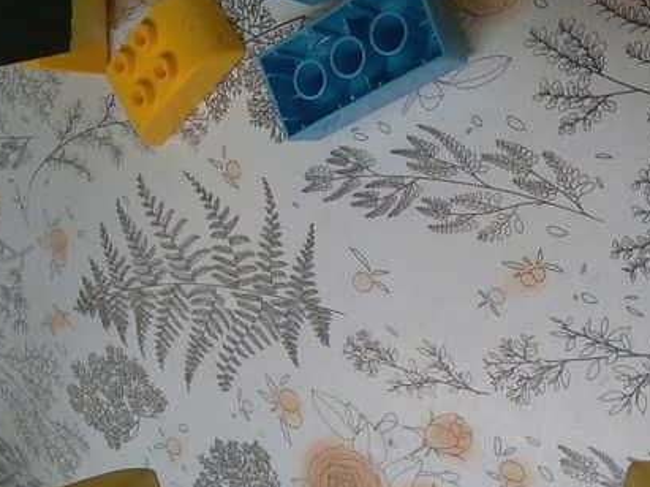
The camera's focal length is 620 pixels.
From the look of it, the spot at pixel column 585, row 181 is 0.185 metres from the camera.
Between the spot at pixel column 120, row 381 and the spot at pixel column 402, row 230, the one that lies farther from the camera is the spot at pixel column 120, row 381.
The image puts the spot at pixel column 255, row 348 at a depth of 0.270 metres.
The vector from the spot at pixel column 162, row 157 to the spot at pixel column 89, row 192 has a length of 0.054 metres.
